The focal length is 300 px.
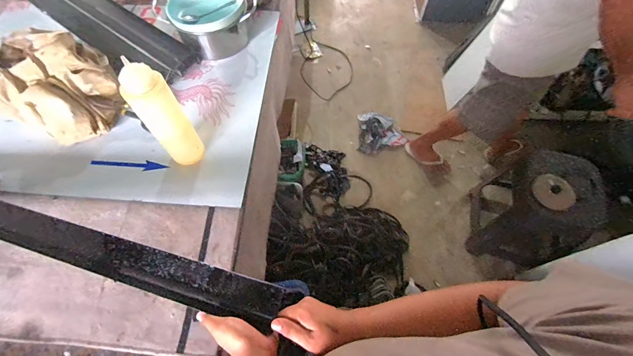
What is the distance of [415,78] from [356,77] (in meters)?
0.39

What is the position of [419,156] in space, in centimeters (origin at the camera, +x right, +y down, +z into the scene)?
(56.6, -11.7, 166.3)

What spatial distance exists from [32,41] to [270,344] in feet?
3.16

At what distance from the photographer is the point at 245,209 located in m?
0.71

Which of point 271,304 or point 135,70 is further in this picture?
point 135,70

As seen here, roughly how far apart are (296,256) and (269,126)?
2.129 ft

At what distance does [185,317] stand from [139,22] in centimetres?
87.9

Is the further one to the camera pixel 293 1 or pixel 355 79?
pixel 355 79

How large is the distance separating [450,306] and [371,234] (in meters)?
0.98

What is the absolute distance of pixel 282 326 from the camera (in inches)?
17.54

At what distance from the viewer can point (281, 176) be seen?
1514 mm

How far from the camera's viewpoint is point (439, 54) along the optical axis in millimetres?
2086

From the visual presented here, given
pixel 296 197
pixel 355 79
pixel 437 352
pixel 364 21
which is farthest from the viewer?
pixel 364 21

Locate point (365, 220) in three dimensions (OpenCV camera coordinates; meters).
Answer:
(0.234, 0.204, 1.458)

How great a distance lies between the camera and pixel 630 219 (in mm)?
1417

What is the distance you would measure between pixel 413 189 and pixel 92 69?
1441 millimetres

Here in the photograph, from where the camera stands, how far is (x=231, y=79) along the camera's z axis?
890 mm

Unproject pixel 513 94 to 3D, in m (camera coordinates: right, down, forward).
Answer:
(0.774, -0.327, 1.190)

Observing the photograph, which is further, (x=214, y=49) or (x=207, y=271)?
(x=214, y=49)

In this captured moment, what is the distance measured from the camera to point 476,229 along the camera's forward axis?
4.772 ft

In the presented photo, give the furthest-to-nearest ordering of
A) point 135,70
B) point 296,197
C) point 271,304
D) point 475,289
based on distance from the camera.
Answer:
point 296,197, point 135,70, point 271,304, point 475,289

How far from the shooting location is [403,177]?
1.68m

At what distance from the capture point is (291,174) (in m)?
1.54
